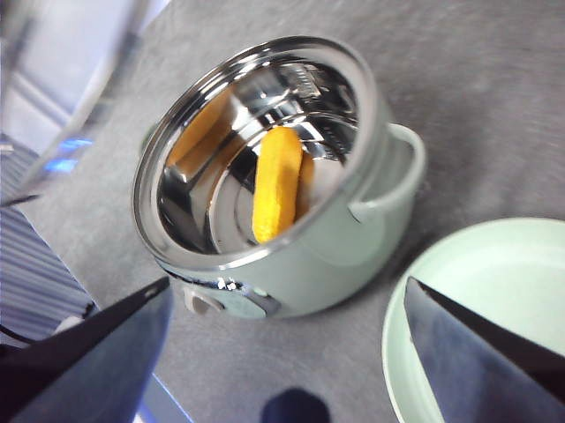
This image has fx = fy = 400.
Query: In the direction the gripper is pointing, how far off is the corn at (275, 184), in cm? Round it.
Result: 24cm
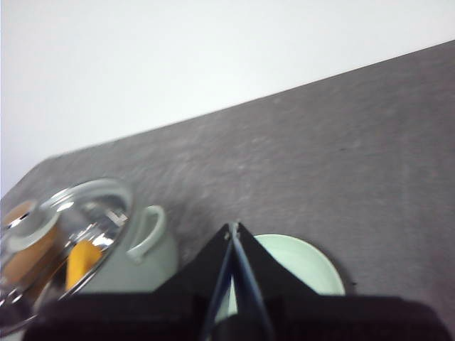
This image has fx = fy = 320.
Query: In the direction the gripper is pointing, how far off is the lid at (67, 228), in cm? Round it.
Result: 31cm
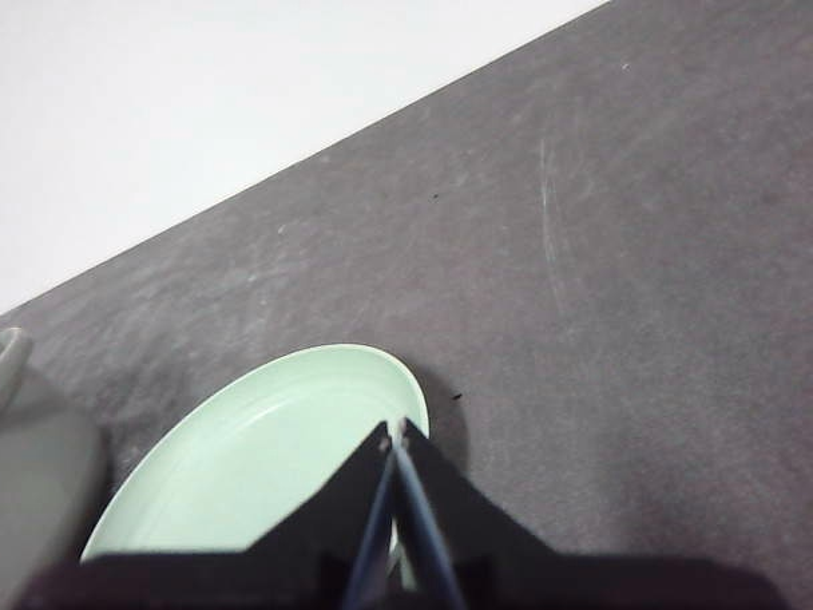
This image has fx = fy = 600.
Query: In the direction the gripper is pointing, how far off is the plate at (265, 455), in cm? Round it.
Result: 18cm
